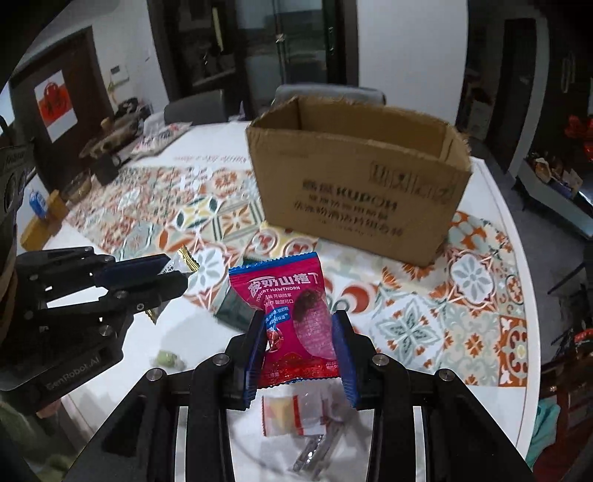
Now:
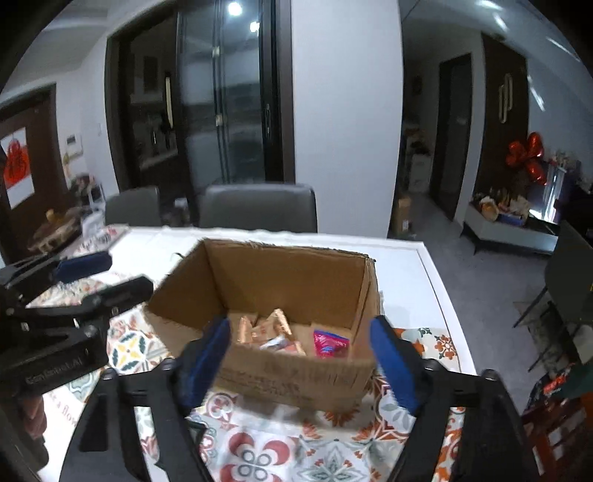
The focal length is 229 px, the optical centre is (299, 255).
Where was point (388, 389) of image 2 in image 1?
[458, 257]
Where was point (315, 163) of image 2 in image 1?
[379, 84]
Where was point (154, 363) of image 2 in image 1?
[226, 218]
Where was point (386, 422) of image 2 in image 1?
[457, 287]
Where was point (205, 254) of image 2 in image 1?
[297, 109]
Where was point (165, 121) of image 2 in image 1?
[214, 45]
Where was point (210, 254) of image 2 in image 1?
[302, 110]
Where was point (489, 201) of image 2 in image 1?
[544, 162]
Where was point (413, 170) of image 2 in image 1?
[472, 115]
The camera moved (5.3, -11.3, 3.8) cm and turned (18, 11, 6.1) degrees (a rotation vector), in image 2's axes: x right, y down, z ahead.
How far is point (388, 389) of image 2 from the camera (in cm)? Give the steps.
Same point in image 1: (458, 257)
Lens distortion: too large to triangulate
Depth ≈ 26.1 cm
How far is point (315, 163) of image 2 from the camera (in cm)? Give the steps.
Same point in image 1: (379, 84)
Lens distortion: too large to triangulate
Depth ≈ 122.4 cm
